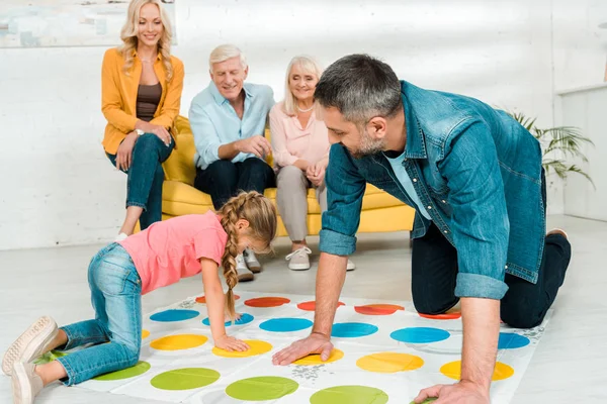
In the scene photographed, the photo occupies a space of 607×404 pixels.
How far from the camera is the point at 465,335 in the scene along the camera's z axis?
1.27 m

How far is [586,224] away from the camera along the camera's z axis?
4.19m

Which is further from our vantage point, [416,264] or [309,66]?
[309,66]

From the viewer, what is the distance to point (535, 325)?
195cm

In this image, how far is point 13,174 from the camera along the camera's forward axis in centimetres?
443

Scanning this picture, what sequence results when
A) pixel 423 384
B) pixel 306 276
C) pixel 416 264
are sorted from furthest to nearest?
pixel 306 276
pixel 416 264
pixel 423 384

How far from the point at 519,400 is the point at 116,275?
107 cm

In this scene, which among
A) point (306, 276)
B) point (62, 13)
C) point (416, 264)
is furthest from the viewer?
point (62, 13)

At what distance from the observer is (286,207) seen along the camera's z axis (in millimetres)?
3074

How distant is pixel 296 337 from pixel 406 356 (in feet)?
1.22

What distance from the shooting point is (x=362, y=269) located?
3.05 m

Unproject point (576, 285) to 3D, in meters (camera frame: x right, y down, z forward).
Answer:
(1.08, 0.33, 2.50)

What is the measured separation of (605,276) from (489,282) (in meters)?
1.63

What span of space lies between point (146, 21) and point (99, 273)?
1773mm

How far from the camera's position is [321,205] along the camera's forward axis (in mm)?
3127

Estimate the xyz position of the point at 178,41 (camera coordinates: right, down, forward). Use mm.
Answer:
(-900, -1155, 4562)

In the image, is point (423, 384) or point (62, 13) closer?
point (423, 384)

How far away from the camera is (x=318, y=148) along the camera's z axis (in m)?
3.30

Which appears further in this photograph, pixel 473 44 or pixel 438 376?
pixel 473 44

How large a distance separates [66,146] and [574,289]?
3.47m

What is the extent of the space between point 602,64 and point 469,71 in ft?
3.18

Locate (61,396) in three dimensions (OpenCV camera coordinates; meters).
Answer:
(-0.59, 0.47, 1.53)

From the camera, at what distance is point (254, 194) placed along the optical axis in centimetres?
191
